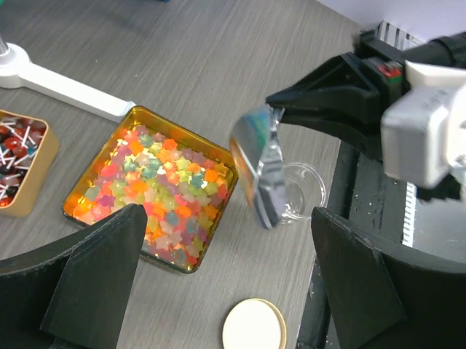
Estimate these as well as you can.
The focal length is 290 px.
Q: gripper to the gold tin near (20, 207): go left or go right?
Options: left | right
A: left
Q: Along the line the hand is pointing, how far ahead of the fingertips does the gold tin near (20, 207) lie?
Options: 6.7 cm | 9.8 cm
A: 9.8 cm
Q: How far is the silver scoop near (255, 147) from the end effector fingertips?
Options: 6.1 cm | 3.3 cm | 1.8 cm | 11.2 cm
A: 6.1 cm
